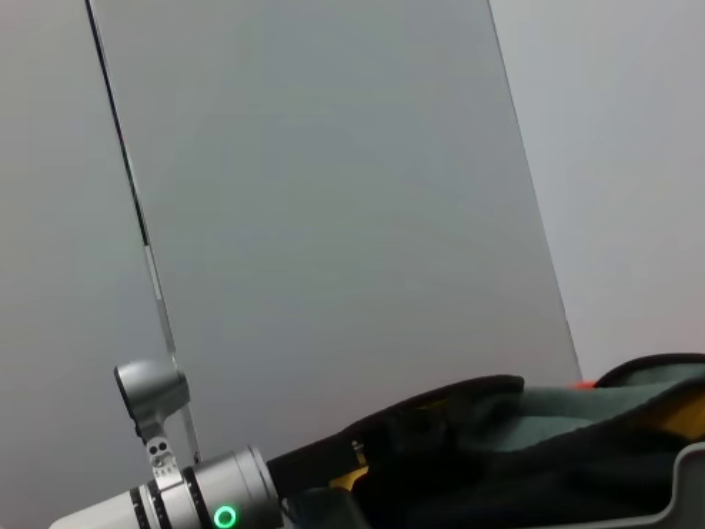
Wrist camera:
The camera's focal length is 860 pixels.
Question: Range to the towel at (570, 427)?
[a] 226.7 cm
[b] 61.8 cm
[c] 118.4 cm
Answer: b

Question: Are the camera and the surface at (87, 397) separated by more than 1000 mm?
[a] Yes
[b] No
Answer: b

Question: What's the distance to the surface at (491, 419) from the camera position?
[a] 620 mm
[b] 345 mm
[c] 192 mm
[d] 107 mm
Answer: a

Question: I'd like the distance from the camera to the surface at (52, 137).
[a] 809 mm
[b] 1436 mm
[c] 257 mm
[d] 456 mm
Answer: a

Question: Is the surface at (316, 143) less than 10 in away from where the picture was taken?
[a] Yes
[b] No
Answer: b

